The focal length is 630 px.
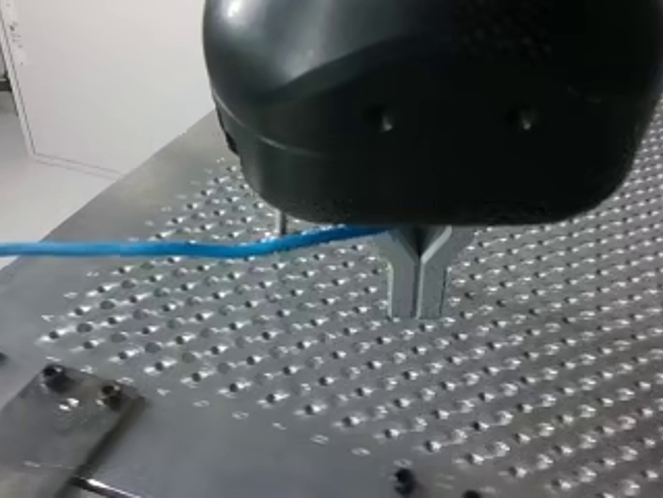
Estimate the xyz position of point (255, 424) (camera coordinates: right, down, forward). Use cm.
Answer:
(-3.6, 8.3, 29.7)

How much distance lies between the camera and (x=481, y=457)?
0.289 meters

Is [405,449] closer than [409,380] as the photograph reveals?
Yes

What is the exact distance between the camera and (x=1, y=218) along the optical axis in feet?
5.291

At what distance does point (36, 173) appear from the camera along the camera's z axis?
5.855 feet

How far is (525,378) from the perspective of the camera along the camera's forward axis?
1.094 feet

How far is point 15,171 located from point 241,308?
1660 mm

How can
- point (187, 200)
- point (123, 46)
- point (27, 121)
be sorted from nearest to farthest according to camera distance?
1. point (187, 200)
2. point (123, 46)
3. point (27, 121)

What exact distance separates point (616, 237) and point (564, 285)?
85 mm

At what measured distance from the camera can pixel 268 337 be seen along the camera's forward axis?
348mm

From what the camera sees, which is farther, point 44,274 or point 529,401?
point 44,274

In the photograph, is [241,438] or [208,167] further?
[208,167]

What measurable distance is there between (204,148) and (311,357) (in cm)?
24.9

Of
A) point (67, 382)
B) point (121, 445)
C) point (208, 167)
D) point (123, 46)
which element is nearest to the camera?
point (121, 445)

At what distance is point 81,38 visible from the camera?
5.135ft

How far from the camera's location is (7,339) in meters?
0.331

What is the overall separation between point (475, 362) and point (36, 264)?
26.1 centimetres

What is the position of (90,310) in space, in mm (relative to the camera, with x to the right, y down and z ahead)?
(-132, 34, 353)

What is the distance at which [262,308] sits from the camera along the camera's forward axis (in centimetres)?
36.4

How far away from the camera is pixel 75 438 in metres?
0.280

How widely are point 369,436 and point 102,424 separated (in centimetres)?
12.1

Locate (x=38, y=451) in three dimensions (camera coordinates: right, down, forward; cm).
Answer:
(-12.5, 8.6, 27.4)

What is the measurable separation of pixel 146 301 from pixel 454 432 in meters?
0.185
